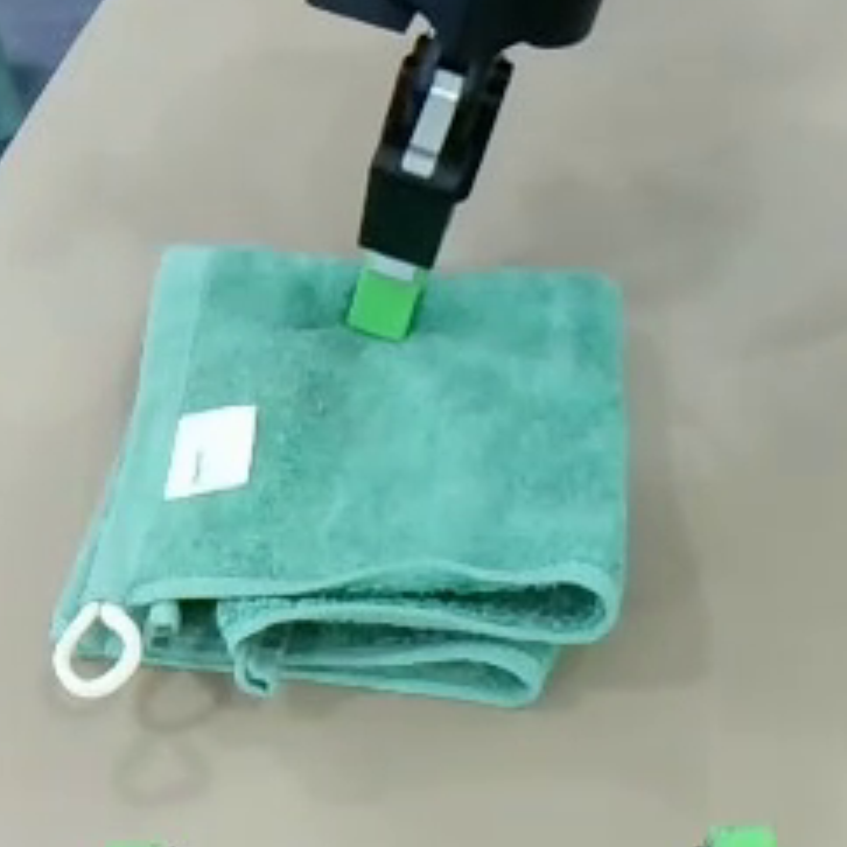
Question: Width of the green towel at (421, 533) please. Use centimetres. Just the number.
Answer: 17.3

